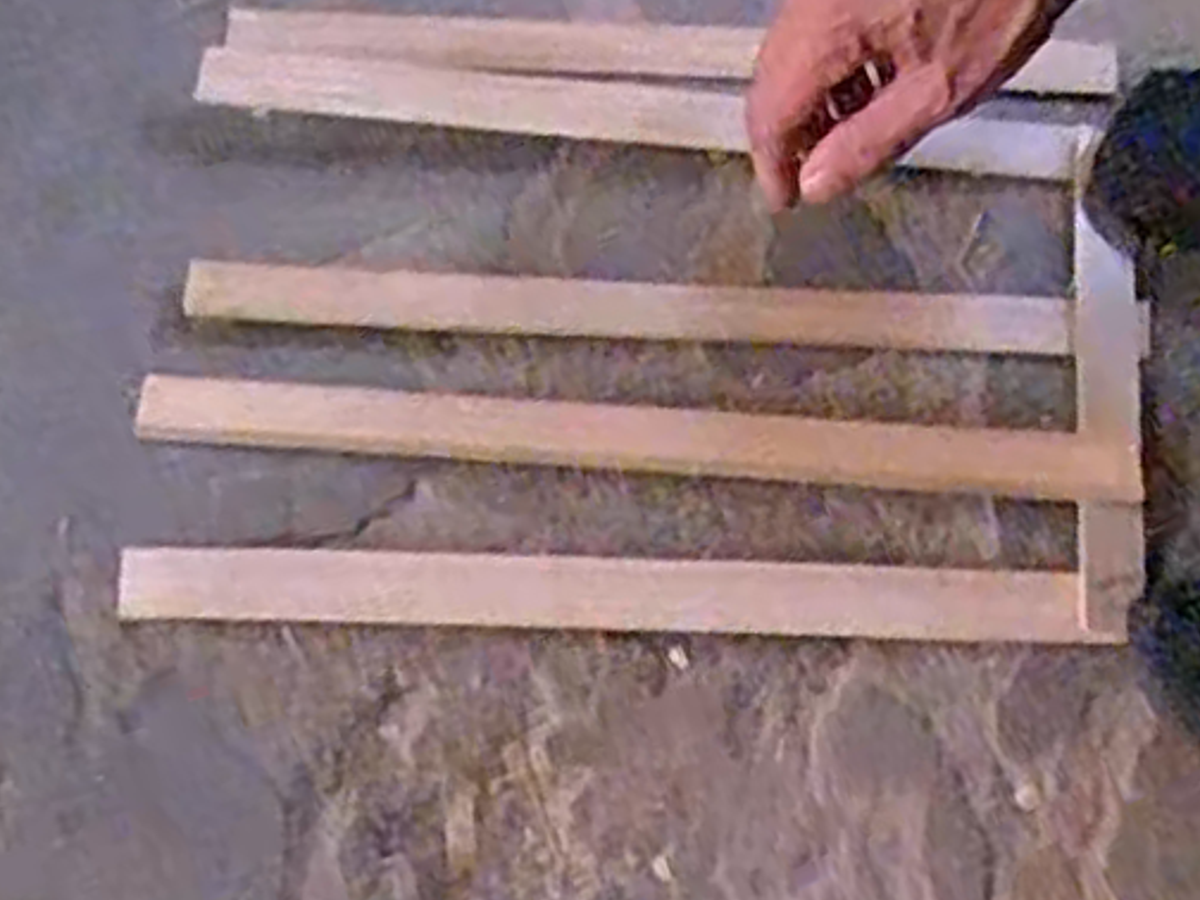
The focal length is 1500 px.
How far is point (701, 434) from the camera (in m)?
0.51
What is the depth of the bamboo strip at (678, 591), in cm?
50.2
